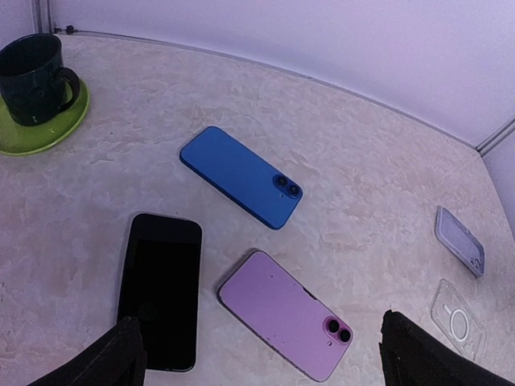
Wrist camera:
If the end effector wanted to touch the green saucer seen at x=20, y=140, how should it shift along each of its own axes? Left 28.6 cm / up 3.3 cm / forward 19.4 cm.
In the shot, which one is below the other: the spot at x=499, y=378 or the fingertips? The spot at x=499, y=378.
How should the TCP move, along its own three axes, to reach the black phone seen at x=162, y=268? Left 9.0 cm / down 8.5 cm / forward 13.0 cm.
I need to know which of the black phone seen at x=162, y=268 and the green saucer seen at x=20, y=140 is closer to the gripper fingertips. The black phone.
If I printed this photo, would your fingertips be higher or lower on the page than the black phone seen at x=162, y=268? Lower.
